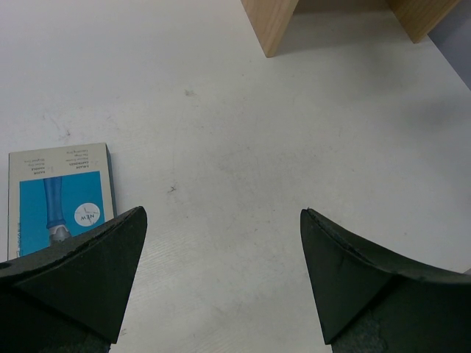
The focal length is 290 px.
How far ahead of the fingertips, along the gripper's axis, is the round white badge?
Approx. 0.103m.
Estimate how far the round white badge sits to the left or right of the gripper tips.
From here, 0.172m left.
